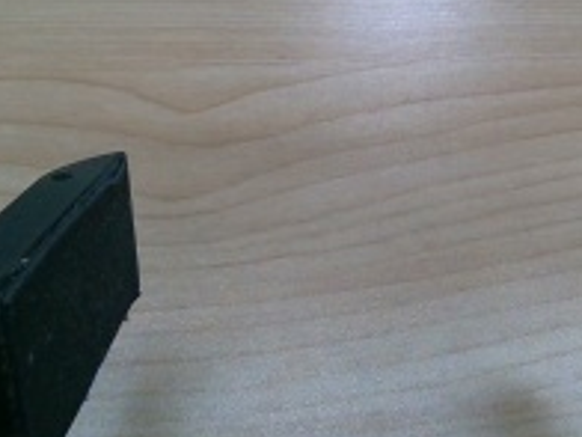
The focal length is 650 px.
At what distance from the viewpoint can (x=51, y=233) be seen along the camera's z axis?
0.249ft

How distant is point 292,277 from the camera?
0.128 metres

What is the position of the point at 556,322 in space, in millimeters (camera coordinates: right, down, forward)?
(52, 20, 124)

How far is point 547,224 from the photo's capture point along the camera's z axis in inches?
5.36

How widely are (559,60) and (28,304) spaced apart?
147 millimetres

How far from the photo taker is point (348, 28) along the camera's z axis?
0.555 feet

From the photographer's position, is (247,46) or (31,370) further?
(247,46)

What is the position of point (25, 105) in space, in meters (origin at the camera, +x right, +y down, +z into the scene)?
(-0.061, -0.026, 0.150)

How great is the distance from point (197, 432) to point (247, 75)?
0.279ft

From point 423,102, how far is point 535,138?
0.092 ft

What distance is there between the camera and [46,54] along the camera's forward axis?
159 millimetres

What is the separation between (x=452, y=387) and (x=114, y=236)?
0.215ft

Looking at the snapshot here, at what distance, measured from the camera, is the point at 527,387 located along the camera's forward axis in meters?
0.117

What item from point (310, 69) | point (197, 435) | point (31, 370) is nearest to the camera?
point (31, 370)

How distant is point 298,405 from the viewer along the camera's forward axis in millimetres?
114

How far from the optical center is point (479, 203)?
0.139 metres

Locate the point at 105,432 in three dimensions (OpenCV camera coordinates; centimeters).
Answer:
(-3.1, 3.5, 11.1)

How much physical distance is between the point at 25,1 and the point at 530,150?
0.441 ft

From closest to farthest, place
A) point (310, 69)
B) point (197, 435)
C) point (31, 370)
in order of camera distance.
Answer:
point (31, 370)
point (197, 435)
point (310, 69)

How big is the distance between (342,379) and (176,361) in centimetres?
3.0

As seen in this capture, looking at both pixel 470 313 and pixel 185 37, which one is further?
pixel 185 37

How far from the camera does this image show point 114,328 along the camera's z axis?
0.093 metres

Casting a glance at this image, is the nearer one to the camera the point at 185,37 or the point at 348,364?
the point at 348,364
